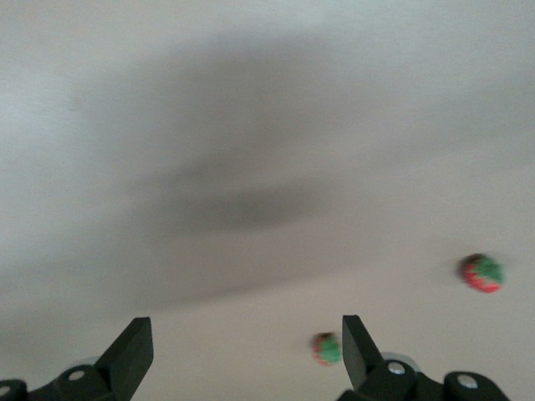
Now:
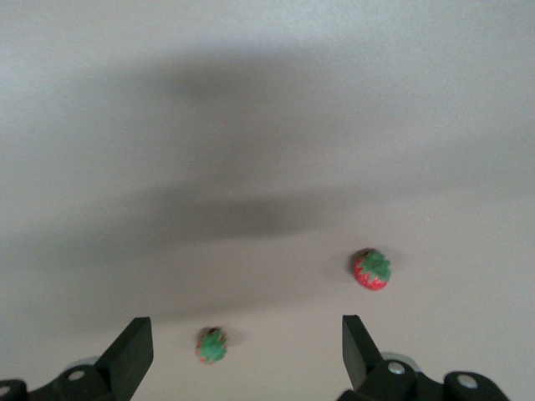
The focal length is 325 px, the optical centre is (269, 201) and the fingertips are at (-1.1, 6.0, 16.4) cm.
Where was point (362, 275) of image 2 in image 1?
[476, 280]
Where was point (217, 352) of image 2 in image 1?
[335, 355]
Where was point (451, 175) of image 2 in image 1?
out of view
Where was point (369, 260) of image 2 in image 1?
[481, 265]
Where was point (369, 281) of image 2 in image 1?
[484, 285]
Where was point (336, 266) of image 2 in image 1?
[446, 272]
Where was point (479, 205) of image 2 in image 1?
out of view
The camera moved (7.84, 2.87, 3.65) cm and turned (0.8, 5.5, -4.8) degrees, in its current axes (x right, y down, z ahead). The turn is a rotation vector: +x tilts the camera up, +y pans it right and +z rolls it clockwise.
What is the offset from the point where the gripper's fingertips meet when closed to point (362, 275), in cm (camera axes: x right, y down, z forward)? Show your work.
Match in image 1: (476, 280)
Lens distortion: small
With the camera's turn undone = (476, 280) rotated by (-0.8, -5.5, 4.8) degrees = (428, 295)
Shift in x = 428 − 362 = 66 px
Pixels from centre = 428 − 269 = 159 px
Depth = (focal length × move right − pixels from centre × move ahead) / shift = (325 × 7.84 − 159 × 3.65) / 66 = (2548 − 580.35) / 66 = 1967.65 / 66 = 29.8 cm
Right of the camera = (x − centre x) × depth / focal length = (362 − 269) × 29.8 / 325 = 8.5 cm
Down from the camera = (y − centre y) × depth / focal length = (275 − 201) × 29.8 / 325 = 6.8 cm
From the fingertips = (right, down, depth) − fingertips = (8.5, 6.8, 29.8) − (-1.1, 6.0, 16.4) = (9.6, 0.8, 13.4) cm
Between the fingers? no
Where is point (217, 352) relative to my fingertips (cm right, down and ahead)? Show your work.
Match in image 1: (335, 355)
Lens distortion: small
With the camera's turn undone = (335, 355) rotated by (-0.8, -5.5, 4.8) degrees = (290, 362)
Shift in x = 290 − 217 = 73 px
Pixels from centre = 290 − 269 = 21 px
Depth = (focal length × move right − pixels from centre × move ahead) / shift = (325 × 7.84 − 21 × 3.65) / 73 = (2548 − 76.65) / 73 = 2471.35 / 73 = 33.9 cm
Right of the camera = (x − centre x) × depth / focal length = (217 − 269) × 33.9 / 325 = -5.4 cm
Down from the camera = (y − centre y) × depth / focal length = (352 − 201) × 33.9 / 325 = 15.8 cm
From the fingertips = (right, down, depth) − fingertips = (-5.4, 15.8, 33.9) − (-1.1, 6.0, 16.4) = (-4.3, 9.8, 17.5) cm
Between the fingers? no
